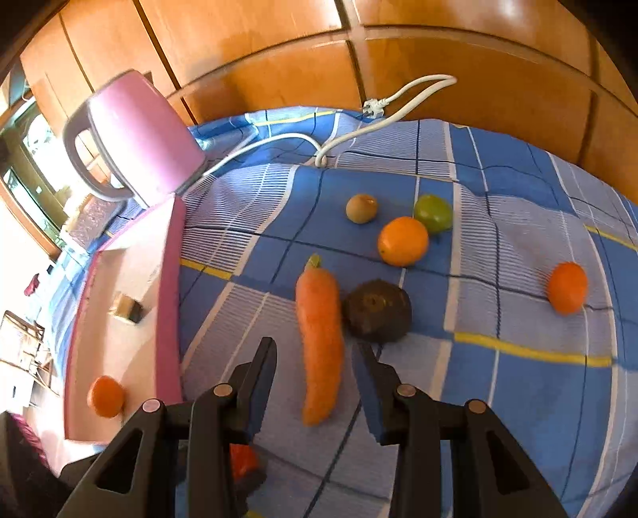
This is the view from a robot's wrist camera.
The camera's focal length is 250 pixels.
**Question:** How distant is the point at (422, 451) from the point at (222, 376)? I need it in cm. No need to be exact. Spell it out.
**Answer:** Fourteen centimetres

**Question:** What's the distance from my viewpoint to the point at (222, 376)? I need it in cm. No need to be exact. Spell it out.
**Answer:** Sixteen centimetres

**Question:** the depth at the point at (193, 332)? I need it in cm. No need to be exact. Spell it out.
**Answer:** Eighteen centimetres

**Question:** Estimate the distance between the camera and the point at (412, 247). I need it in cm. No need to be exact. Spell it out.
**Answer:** Sixteen centimetres

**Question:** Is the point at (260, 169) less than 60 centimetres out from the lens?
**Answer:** Yes

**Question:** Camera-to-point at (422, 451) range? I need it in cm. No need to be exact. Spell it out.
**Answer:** Five centimetres

